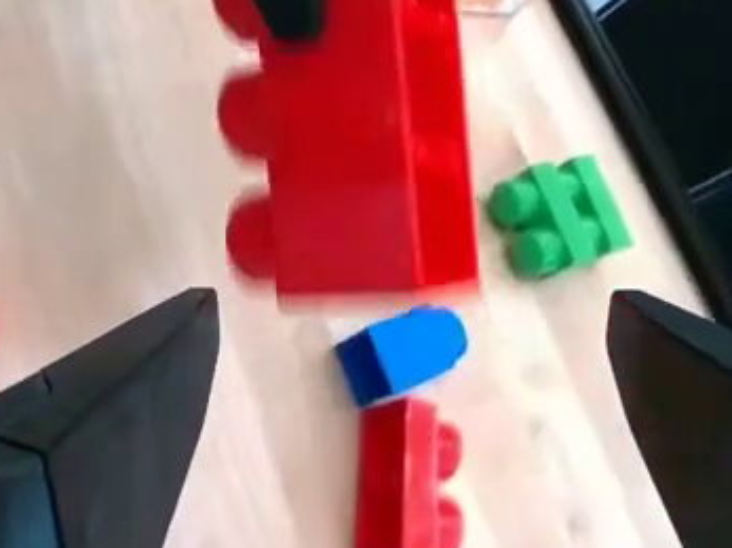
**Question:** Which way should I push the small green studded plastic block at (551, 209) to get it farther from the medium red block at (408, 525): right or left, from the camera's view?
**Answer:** Right

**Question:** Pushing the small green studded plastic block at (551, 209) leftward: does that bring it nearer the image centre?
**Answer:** Yes

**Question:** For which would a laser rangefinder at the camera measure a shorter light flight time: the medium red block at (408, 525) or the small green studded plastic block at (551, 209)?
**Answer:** The medium red block

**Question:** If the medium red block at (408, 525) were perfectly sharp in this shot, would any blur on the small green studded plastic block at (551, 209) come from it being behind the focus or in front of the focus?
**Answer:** Behind the focus

